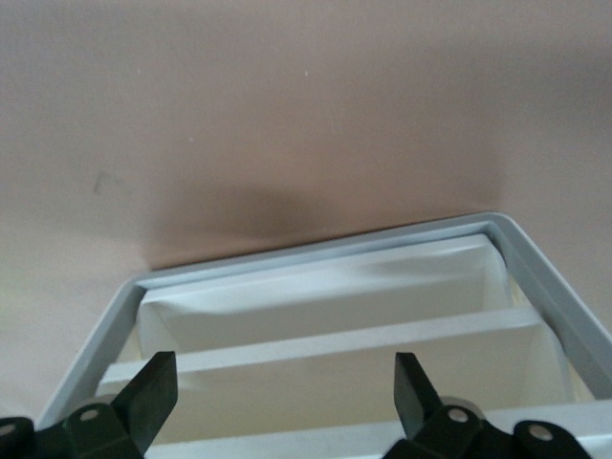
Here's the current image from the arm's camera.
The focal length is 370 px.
Q: camera to the surface at (459, 53) distance pls
Measure in inches.
A: 8 in
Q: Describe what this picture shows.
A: A wrist or gripper camera view shows two black gripper fingers in front of a grey-rimmed object with white compartments, against a plain pinkish-beige surface.
Q: Give me the depth of the surface at (208, 431). Measure in inches.
A: 10 in
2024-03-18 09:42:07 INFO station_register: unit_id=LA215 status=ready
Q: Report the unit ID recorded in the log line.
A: The unit ID in the log line is LA215.
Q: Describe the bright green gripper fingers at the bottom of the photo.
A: The gripper fingers at the bottom are black, not bright green.
Q: whether the surface at (353, 225) is farther from the viewer than the surface at (562, 100)
Yes or no?
A: Yes
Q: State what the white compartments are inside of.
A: The white compartments are inside a grey frame with rounded corners.
Q: Which would the camera see as farther away: the point at (334, 382) or the surface at (173, 354)?
A: The point at (334, 382)
